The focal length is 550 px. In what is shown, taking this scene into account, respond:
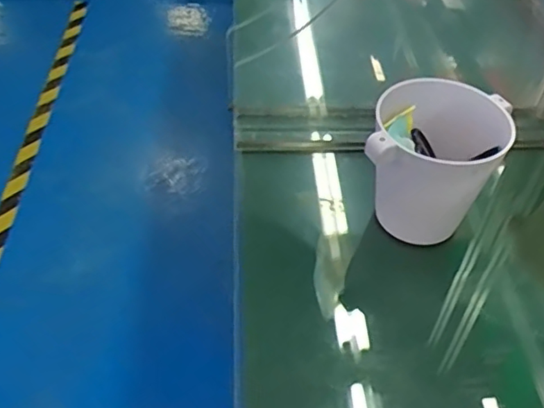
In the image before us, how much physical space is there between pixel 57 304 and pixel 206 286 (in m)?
0.358

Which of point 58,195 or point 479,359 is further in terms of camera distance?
point 58,195

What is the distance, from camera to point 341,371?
517 millimetres

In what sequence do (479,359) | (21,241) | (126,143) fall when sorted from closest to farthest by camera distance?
(479,359) → (21,241) → (126,143)

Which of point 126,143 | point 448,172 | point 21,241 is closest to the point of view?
point 448,172

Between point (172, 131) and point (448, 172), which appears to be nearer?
point (448, 172)

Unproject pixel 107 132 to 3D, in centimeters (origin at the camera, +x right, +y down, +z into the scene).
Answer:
(-50.1, -22.1, 176.7)

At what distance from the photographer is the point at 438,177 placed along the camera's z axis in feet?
1.733

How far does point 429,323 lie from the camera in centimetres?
128.9

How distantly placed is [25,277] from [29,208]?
19.3cm

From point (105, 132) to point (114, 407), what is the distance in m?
0.832

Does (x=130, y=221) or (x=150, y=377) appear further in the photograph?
(x=130, y=221)

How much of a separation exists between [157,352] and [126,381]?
9.7 centimetres

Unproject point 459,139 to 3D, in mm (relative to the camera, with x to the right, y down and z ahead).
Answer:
(215, -74, 615)

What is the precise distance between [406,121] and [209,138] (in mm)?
1195

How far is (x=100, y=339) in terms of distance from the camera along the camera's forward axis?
1.404 metres

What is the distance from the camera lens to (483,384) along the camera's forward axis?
134.3cm

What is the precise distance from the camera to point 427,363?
1342 mm

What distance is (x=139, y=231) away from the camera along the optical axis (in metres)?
1.540

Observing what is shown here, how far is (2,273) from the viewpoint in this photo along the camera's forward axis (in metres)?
1.421

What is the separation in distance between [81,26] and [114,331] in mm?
1188

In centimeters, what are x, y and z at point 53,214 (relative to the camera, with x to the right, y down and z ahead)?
(-56.5, 2.8, 150.6)

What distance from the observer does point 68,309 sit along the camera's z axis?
141.2 centimetres
